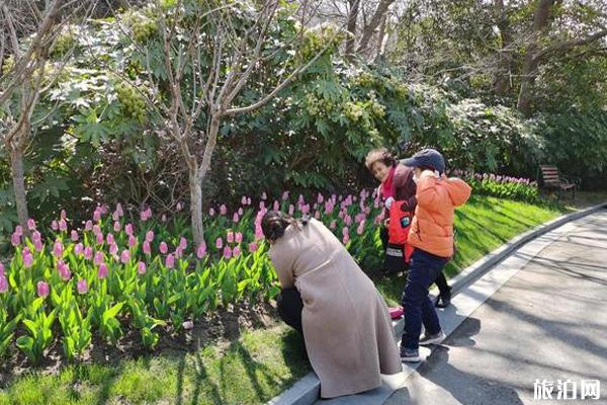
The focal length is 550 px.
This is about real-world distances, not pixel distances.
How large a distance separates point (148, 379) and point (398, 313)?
2.19 m

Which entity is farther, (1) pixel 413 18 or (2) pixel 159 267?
(1) pixel 413 18

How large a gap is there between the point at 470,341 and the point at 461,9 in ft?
47.4

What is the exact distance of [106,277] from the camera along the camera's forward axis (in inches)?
147

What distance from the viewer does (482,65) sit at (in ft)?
45.2

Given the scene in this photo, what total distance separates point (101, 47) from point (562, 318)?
17.4 ft

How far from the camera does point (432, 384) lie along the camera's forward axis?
3.71 metres

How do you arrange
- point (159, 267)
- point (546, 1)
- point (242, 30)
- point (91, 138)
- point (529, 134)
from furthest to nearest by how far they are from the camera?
point (546, 1) > point (529, 134) > point (242, 30) > point (91, 138) > point (159, 267)

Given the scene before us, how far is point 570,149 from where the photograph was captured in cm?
1474

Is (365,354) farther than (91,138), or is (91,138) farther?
(91,138)

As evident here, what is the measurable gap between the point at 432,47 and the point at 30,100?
1425 centimetres

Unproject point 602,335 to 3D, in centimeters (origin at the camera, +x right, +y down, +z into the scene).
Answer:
(254, 113, 468)

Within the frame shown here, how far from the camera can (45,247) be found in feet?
14.5

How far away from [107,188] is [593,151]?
525 inches

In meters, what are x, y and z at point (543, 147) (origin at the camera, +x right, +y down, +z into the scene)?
(5.68, -1.30, 13.01)

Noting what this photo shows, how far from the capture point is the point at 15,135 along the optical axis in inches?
174

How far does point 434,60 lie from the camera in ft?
44.8

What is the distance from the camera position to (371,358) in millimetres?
3439

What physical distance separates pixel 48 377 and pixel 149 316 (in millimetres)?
680

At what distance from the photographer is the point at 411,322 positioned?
394cm

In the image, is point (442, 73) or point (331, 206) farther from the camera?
point (442, 73)

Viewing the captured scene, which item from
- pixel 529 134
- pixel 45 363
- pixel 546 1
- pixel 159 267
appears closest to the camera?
pixel 45 363

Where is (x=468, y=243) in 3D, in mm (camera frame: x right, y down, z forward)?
(2186, 541, 7266)
